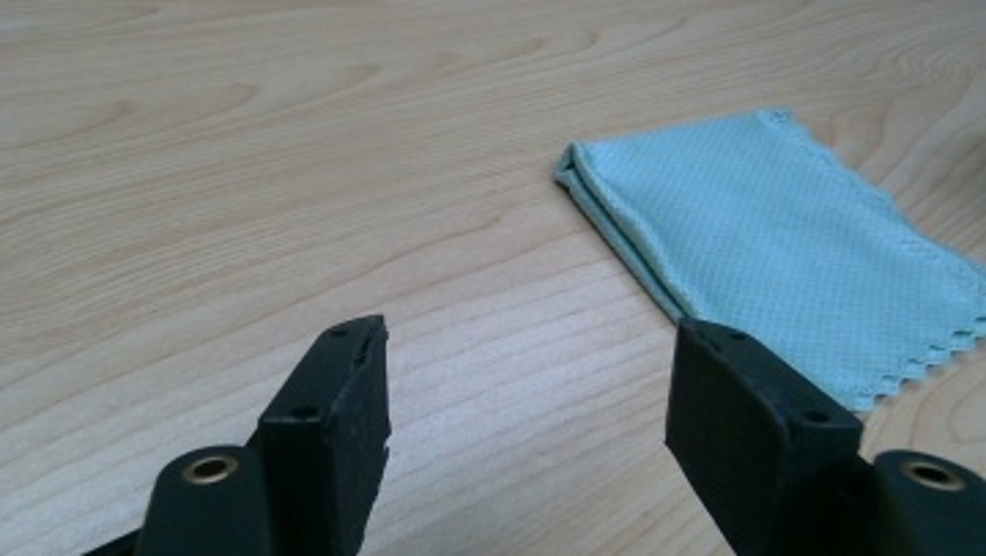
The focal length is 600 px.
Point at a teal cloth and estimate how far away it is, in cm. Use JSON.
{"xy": [762, 242], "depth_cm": 21.0}
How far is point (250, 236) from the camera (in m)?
0.174
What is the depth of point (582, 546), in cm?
13.5
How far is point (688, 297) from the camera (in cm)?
17.9
